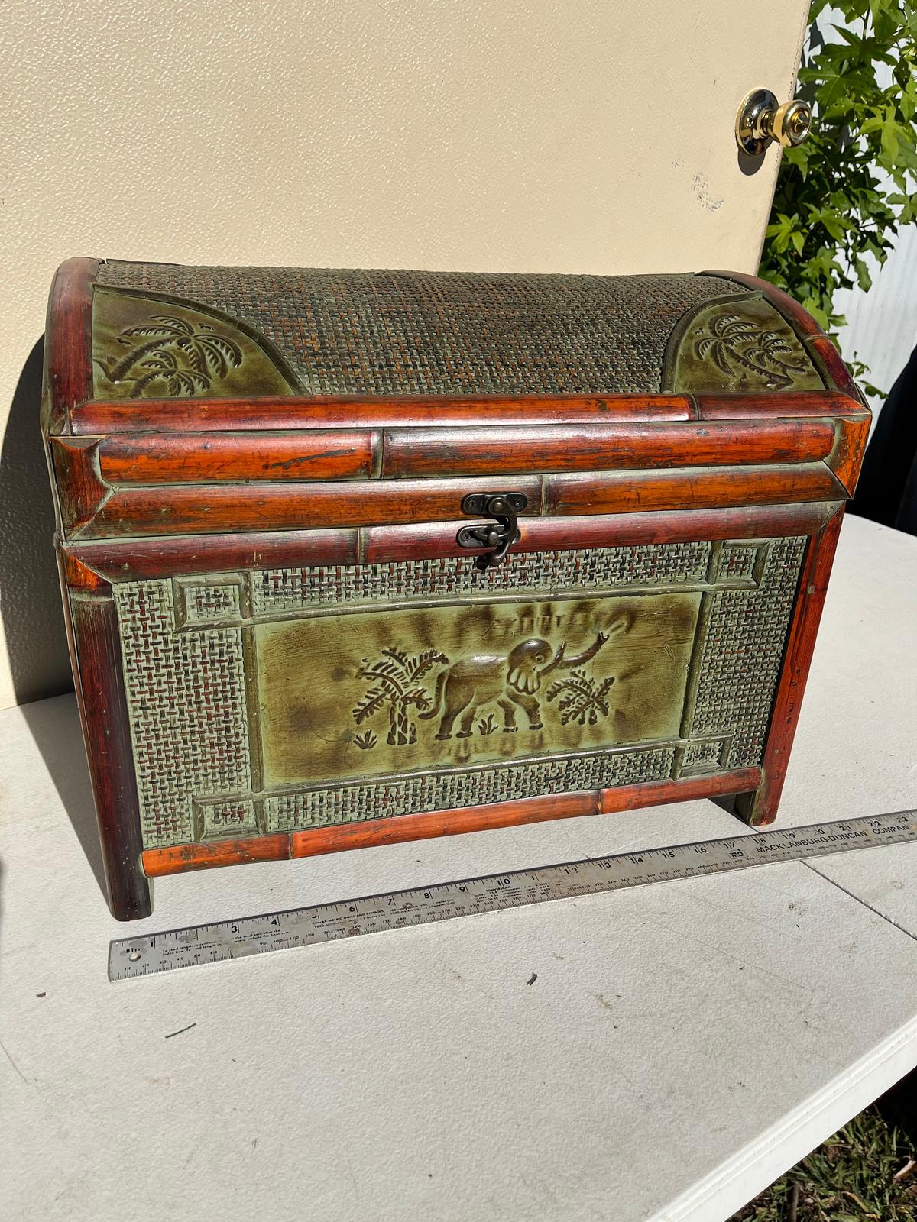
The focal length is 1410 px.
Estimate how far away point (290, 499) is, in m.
0.813
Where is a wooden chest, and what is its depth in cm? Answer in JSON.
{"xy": [434, 547], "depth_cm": 85.2}
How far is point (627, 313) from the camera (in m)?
0.935
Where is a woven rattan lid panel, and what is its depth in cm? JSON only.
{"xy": [444, 325], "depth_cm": 89.2}
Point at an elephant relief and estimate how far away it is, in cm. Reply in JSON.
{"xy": [507, 681], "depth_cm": 90.9}
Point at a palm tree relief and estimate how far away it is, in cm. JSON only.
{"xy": [171, 357], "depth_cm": 81.9}
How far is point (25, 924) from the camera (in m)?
0.902
